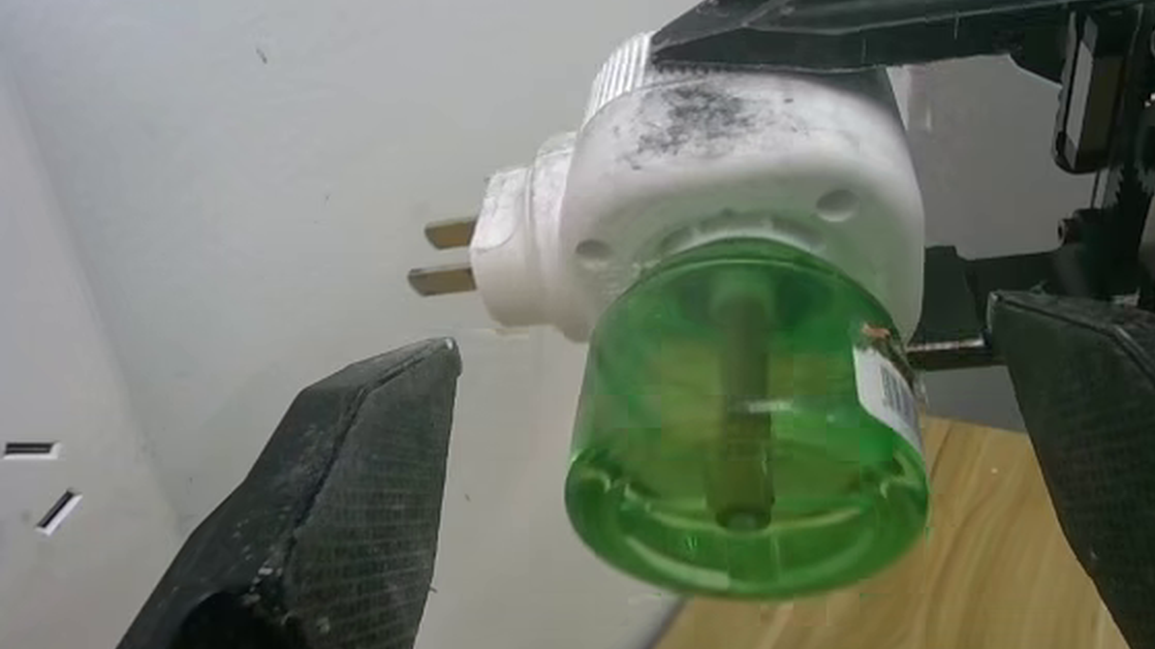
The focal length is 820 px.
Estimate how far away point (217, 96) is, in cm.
19.6
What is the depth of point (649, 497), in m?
0.090
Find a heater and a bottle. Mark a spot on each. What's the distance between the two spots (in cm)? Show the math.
Heater: pixel (722, 182), depth ≈ 9.7 cm
Bottle: pixel (748, 428), depth ≈ 8.4 cm
Gap in the image plane ≈ 2.7 cm
Depth gap = 9.7 − 8.4 = 1.3 cm
Straight-line distance = √(gap in the image plane² + depth gap²) = √(2.7² + 1.3²) = 3.0 cm
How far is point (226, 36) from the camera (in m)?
0.197
